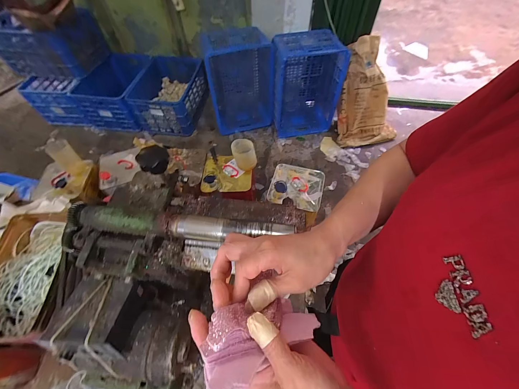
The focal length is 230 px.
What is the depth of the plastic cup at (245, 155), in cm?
111.7
